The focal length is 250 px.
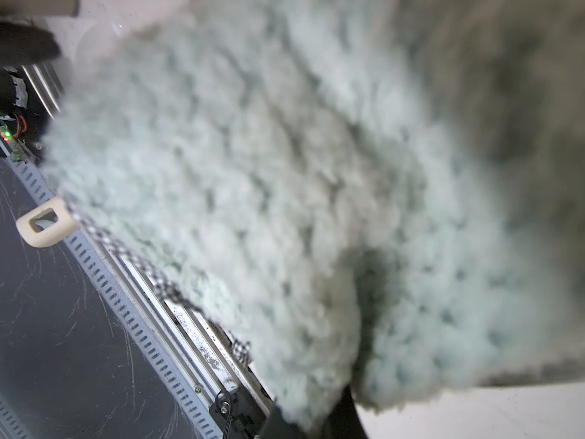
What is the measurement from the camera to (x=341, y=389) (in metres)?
0.067

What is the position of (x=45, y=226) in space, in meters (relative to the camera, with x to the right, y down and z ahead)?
(-0.237, 0.006, 0.256)

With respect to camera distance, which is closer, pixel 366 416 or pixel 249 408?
pixel 366 416

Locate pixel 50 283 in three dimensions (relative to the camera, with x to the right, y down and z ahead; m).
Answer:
(-0.390, 0.096, 0.429)

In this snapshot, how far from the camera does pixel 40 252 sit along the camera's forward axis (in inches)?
16.66

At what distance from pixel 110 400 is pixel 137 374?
0.086 meters

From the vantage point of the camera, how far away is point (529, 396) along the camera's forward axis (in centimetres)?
27.8

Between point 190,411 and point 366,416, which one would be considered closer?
point 366,416

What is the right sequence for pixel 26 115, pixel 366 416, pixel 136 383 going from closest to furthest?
pixel 366 416 < pixel 26 115 < pixel 136 383

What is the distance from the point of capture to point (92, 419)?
0.469 m

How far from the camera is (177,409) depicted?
418 millimetres

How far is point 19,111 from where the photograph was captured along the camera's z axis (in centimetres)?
37.4

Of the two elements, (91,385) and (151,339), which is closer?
(151,339)

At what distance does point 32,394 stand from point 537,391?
80.9 cm

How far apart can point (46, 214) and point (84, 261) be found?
171mm

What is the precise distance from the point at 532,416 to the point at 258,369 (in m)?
0.413

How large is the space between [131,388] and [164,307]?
0.543ft

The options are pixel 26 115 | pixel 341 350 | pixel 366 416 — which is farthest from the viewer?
pixel 26 115

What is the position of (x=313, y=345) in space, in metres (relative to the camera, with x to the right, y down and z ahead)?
(0.006, 0.032, 0.068)

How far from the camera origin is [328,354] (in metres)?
0.068

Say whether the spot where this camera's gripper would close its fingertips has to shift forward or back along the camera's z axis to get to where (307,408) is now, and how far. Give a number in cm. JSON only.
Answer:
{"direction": "back", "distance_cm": 3.4}

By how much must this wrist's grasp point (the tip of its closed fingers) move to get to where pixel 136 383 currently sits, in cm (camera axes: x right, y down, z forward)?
(-26.3, 20.3, 33.3)

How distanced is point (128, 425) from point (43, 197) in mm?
380

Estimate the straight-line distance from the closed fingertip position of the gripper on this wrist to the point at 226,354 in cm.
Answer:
32.9

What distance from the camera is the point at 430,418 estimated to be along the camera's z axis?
1.021 ft

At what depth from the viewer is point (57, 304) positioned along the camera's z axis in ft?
1.428

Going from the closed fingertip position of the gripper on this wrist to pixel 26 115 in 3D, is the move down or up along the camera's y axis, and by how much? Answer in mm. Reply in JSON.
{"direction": "up", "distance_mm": 189}
